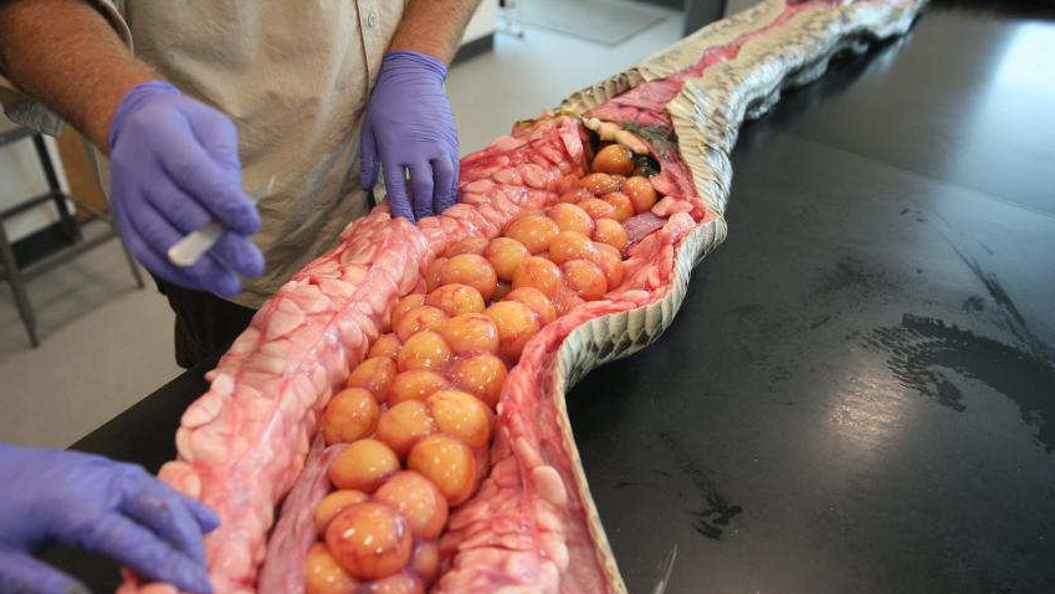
Is the purple latex glove at column 182, row 188 more than 170 millimeters wide, edge to edge? Answer: Nope
Which sits closer to the camera, the purple latex glove at column 182, row 188 or the stool leg at column 1, row 244, in this frame? Answer: That would be the purple latex glove.
Could you tell me how far apart the purple latex glove at column 182, row 188 and the small white tool at column 208, row 235 really are (millimetres)? Answer: Looks like 54 millimeters.
